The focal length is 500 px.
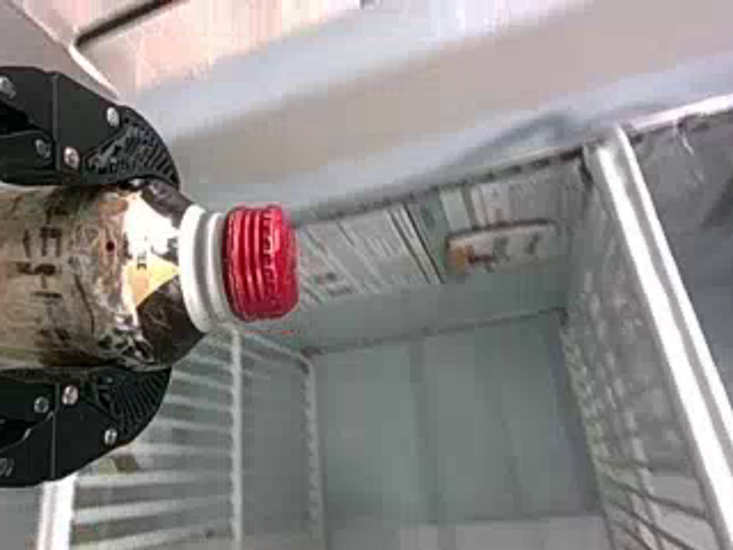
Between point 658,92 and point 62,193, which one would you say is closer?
point 62,193

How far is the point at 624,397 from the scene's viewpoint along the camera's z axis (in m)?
0.305

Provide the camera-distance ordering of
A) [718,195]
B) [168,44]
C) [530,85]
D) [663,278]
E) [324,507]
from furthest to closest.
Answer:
[168,44]
[324,507]
[718,195]
[530,85]
[663,278]

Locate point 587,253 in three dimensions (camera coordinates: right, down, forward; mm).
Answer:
(136, -14, 317)

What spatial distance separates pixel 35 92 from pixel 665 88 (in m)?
0.237

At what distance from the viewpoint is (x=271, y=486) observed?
44.6 cm

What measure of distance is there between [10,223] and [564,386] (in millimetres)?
495

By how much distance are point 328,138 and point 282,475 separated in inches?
14.22

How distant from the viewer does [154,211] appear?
0.132 metres

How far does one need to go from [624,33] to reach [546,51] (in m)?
0.028

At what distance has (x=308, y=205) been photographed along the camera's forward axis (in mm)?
279

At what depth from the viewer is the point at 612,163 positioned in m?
0.207

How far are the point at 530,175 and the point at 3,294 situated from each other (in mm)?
242

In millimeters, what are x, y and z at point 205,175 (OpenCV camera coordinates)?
(-82, -50, 246)

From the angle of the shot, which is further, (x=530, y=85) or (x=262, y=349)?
(x=262, y=349)

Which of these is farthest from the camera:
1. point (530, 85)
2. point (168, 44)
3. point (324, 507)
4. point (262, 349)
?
point (168, 44)

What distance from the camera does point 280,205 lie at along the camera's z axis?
0.277m

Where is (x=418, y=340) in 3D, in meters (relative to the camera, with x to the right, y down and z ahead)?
(0.056, 0.073, 0.562)

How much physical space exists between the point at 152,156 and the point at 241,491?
310mm

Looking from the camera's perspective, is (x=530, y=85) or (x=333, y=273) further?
(x=333, y=273)

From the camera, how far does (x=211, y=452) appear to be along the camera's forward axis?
0.366 meters

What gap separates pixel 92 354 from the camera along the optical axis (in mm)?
137

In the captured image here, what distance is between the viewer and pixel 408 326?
518 mm
